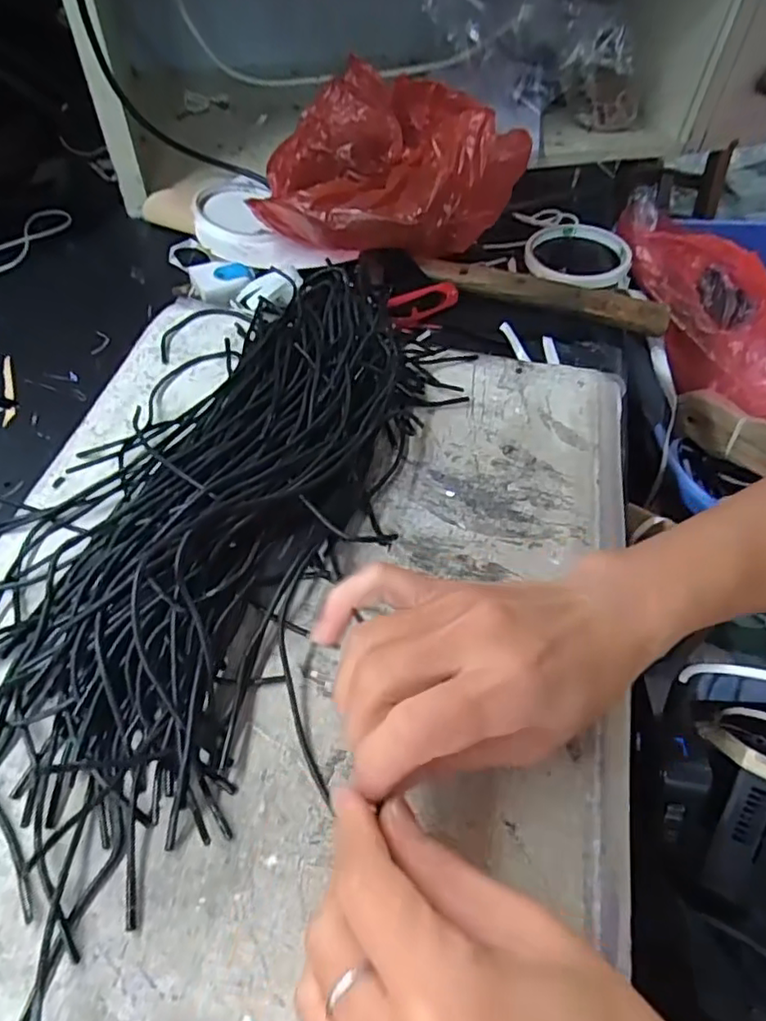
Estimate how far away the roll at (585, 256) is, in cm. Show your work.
Endpoints: (524, 246), (631, 264)
True span ≈ 9.1 cm
Span in the image = sqrt((631 - 524)^2 + (264 - 246)^2) = 109 px
Focal length ≈ 620 px
Distance = focal length * true span / span in the image = 620 * 9.1 / 109 = 51.8 cm
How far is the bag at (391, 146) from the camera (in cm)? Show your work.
Endpoints: (293, 132), (499, 217)
True span ≈ 18.1 cm
Span in the image = sqrt((499 - 293)^2 + (217 - 132)^2) = 223 px
Distance = focal length * true span / span in the image = 620 * 18.1 / 223 = 50.3 cm
